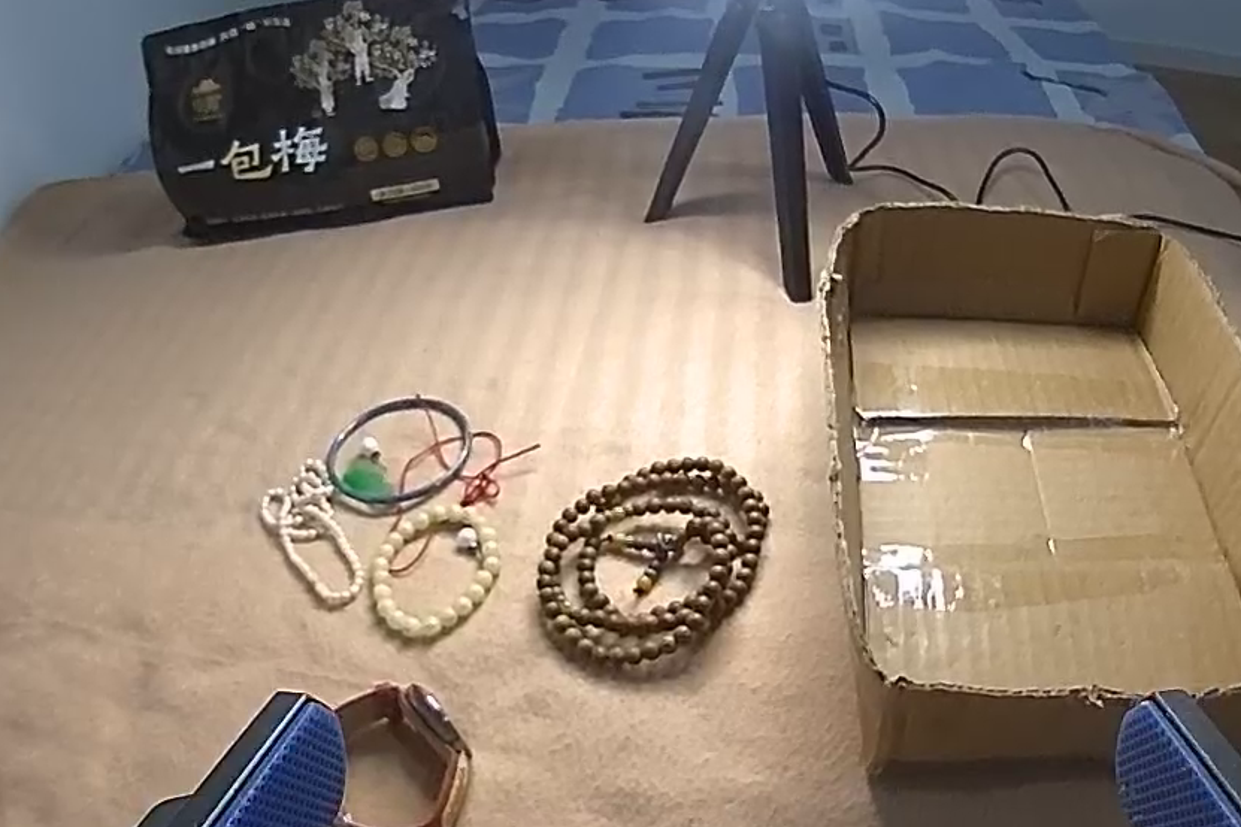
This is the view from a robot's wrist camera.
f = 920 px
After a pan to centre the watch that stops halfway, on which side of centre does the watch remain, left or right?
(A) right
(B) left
B
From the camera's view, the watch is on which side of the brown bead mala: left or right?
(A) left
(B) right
A
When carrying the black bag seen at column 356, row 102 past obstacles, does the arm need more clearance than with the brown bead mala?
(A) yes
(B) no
A
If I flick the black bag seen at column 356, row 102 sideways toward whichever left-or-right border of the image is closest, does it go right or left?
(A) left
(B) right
A
